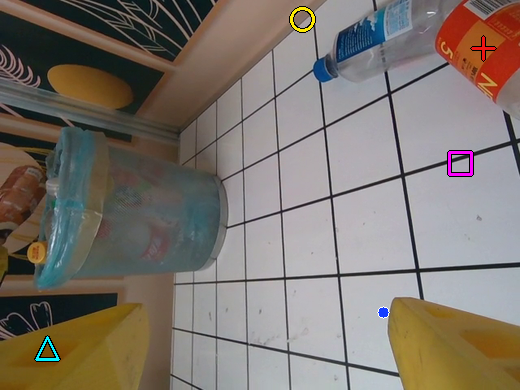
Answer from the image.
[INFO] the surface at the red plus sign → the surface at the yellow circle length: 13.6 in
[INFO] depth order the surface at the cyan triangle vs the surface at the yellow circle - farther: the surface at the yellow circle
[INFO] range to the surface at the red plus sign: 9.5 in
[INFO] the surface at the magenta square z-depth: 11.8 in
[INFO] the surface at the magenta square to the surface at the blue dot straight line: 6.7 in
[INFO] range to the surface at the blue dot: 13.4 in
